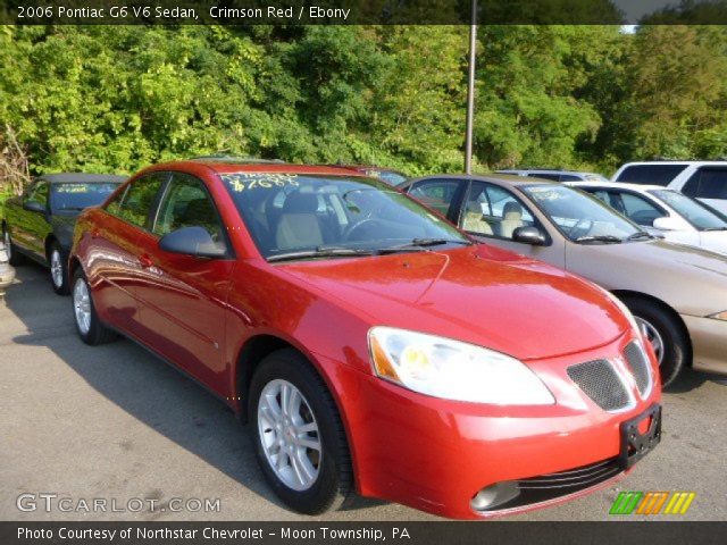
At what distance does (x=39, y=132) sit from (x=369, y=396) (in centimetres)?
1301

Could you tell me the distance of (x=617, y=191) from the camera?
7355 mm

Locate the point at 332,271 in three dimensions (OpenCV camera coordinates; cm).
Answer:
(-15, 0, 281)

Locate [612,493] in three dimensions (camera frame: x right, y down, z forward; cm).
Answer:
(124, 110, 293)

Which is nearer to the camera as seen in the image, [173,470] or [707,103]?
[173,470]

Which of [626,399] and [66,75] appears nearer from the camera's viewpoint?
[626,399]

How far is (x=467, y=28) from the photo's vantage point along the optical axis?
2734cm

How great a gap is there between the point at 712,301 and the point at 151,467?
3.66 meters

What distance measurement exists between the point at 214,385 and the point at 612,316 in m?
2.09

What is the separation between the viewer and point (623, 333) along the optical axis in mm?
2715

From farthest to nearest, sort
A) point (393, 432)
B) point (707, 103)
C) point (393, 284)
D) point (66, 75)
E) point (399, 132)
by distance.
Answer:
point (707, 103) > point (399, 132) > point (66, 75) > point (393, 284) > point (393, 432)

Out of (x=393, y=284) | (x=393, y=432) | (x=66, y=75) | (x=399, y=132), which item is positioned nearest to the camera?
(x=393, y=432)

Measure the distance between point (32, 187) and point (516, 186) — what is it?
6.60m

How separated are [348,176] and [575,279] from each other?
1.62m

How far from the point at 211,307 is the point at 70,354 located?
7.69 feet

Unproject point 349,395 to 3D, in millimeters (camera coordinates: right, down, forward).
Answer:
(-56, 483, 2311)

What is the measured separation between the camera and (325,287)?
2.60 meters

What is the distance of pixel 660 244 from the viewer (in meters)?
4.83

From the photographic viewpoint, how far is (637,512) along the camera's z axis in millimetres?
2795

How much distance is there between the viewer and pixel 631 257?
176 inches

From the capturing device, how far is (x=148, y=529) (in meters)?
2.61

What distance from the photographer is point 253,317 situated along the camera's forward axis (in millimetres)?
2779

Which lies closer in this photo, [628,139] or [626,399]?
[626,399]
